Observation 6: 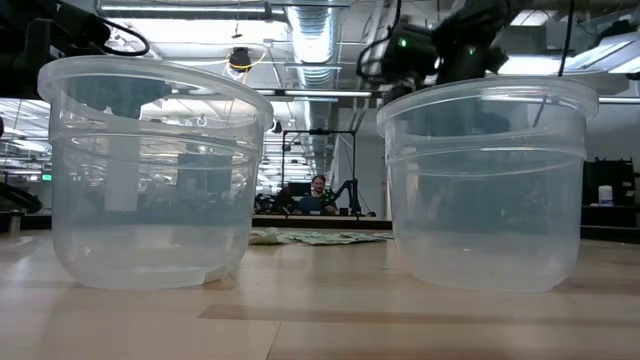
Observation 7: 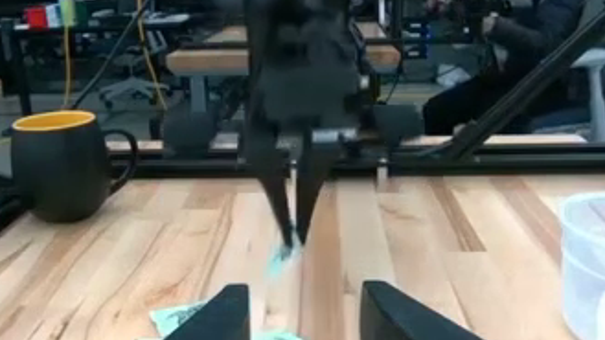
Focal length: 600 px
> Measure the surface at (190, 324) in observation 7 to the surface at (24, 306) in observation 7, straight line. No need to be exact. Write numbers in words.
forty-four centimetres
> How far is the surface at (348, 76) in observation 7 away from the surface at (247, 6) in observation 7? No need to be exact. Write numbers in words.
seven centimetres
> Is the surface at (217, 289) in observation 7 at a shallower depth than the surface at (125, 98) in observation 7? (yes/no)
yes
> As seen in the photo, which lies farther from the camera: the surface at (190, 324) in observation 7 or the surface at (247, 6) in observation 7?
the surface at (247, 6) in observation 7
